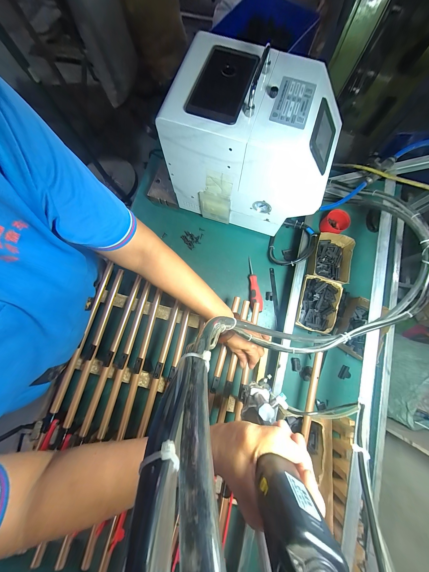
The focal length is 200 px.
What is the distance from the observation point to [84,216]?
0.238 metres

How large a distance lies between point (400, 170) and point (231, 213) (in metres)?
0.402

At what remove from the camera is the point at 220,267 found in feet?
1.913

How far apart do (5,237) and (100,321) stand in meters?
0.343

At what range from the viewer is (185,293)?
0.383 metres

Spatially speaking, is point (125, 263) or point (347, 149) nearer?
point (125, 263)

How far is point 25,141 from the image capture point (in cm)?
17.1

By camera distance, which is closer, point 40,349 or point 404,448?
point 40,349

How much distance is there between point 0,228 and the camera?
192mm

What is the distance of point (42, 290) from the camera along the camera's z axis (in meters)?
0.254

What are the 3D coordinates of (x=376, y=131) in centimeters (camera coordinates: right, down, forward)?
(72.3, -69.2, 88.3)

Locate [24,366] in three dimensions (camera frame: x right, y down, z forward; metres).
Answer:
(-0.254, 0.108, 0.264)

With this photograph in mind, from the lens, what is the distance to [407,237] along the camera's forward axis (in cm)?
86.2

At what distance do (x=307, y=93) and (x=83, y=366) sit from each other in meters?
0.726

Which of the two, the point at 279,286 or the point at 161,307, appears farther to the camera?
the point at 279,286

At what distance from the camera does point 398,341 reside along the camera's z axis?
0.745 meters

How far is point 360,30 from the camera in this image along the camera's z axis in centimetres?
47.4

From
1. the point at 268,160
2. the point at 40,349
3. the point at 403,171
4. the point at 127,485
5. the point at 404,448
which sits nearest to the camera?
the point at 127,485

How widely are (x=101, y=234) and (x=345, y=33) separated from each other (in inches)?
29.45

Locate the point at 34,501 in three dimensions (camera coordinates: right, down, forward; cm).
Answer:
(-19.2, 23.0, 21.1)

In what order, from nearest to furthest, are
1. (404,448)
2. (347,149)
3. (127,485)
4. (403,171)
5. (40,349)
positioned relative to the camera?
(127,485) < (40,349) < (403,171) < (404,448) < (347,149)

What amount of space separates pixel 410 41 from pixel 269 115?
0.624 metres

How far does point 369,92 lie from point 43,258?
37.32 inches
